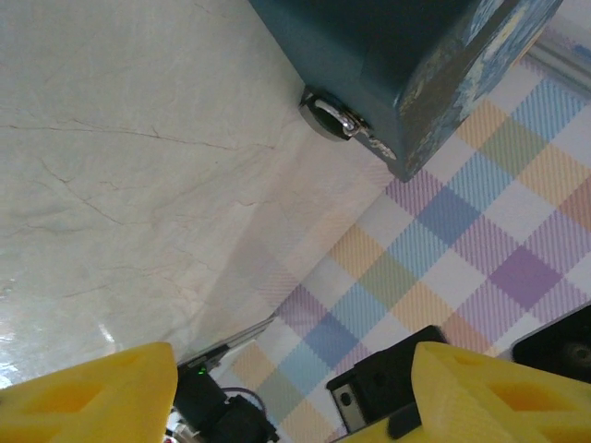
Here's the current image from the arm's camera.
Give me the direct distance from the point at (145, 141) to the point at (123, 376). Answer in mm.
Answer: Around 105 mm
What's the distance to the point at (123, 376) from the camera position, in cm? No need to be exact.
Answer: Around 7 cm
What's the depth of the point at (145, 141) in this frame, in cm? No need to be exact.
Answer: Around 15 cm
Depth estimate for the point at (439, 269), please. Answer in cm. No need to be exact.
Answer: Around 71 cm
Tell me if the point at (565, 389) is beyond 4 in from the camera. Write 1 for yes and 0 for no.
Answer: 0
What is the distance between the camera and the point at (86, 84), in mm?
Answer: Around 114 mm
